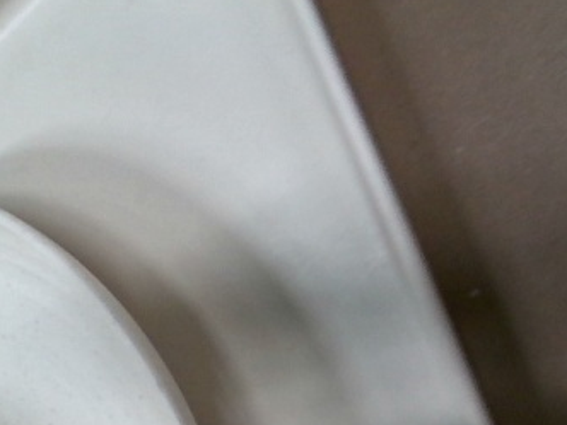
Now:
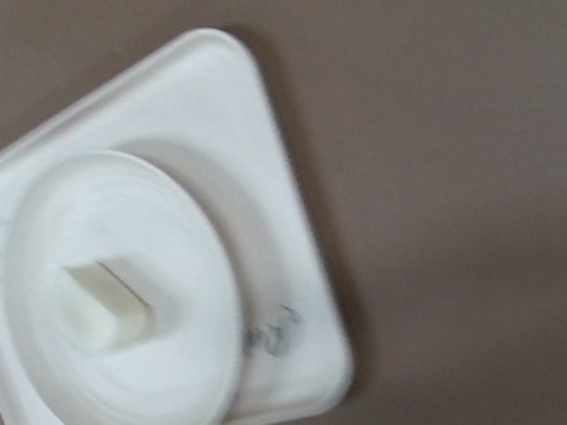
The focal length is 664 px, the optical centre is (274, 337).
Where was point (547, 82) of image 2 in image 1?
out of view
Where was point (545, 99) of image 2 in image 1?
out of view
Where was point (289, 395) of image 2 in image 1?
out of view
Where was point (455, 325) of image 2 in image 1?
out of view
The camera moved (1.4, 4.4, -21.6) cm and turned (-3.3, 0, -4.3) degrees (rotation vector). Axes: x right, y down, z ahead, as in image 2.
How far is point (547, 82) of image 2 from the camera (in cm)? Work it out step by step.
Match in image 1: out of view, so can't triangulate
Depth by eye ≈ 28.7 cm
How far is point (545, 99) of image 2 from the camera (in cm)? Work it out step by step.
Match in image 1: out of view, so can't triangulate
Depth by eye ≈ 28.9 cm
